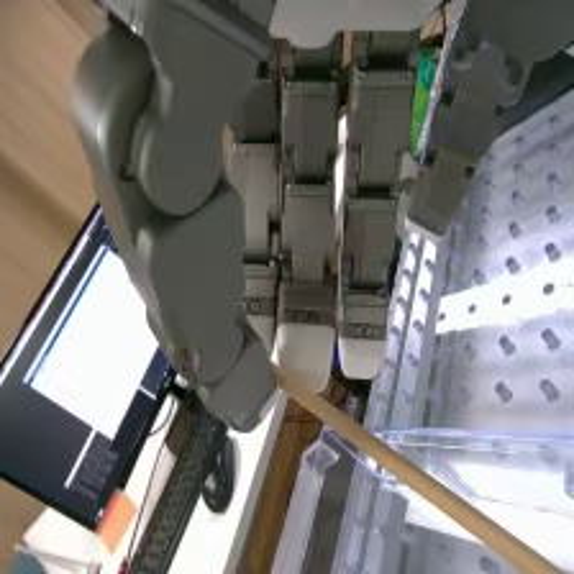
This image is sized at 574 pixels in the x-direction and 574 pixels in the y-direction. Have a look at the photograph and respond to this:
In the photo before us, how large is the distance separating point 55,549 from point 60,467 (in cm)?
88.9

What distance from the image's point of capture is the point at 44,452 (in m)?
0.747

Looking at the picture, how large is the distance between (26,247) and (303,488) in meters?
2.629

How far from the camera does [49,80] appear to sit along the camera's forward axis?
88.24 inches

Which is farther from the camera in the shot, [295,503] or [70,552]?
[70,552]

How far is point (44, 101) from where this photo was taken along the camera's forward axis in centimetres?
221.6

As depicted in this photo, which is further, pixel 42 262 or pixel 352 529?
pixel 42 262

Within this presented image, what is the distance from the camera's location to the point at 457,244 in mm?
299

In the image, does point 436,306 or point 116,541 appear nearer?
point 436,306

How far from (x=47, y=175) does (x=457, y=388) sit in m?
2.597

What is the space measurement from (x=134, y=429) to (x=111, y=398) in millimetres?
75

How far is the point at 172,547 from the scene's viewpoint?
2.056 ft

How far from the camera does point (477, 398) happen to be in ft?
0.726

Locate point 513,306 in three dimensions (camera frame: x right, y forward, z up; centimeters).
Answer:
(14.5, 22.6, -1.0)

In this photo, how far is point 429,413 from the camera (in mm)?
250

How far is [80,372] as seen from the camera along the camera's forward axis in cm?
79.4

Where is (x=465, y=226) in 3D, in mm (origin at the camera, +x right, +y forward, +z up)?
(150, 301, 38)
